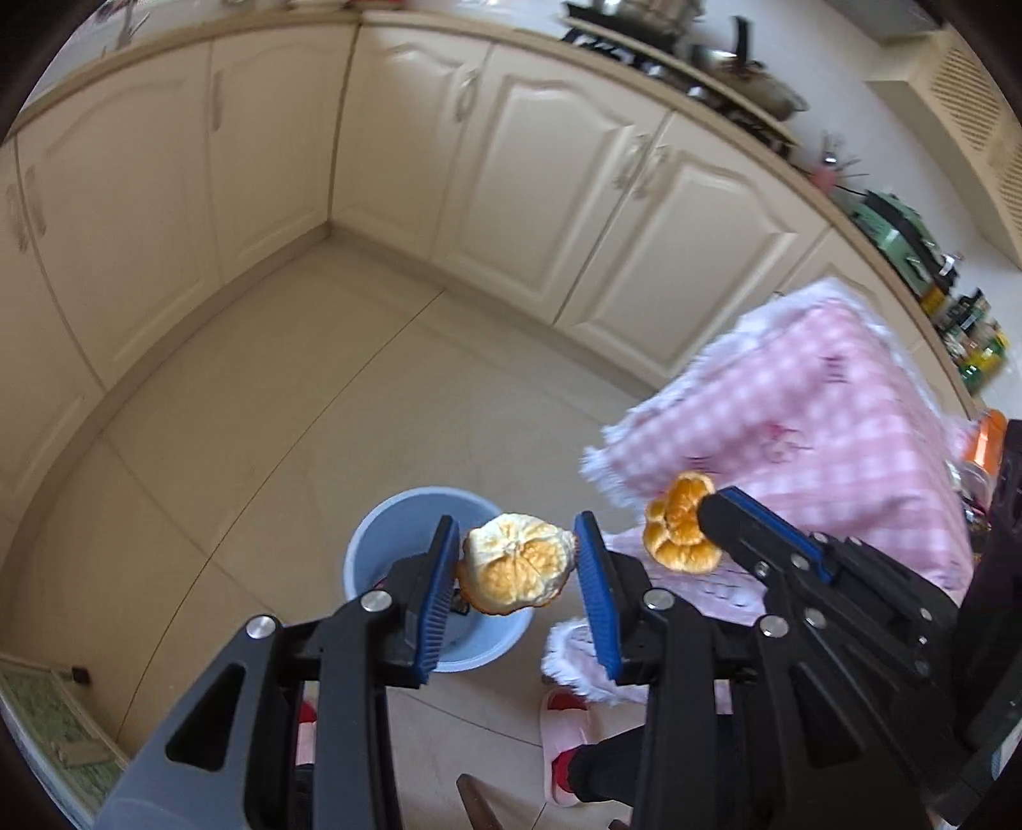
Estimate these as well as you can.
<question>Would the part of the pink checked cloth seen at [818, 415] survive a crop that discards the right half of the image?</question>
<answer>no</answer>
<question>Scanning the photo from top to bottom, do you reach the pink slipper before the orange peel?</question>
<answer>no</answer>
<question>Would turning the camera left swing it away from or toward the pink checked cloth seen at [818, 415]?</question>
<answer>away from</answer>
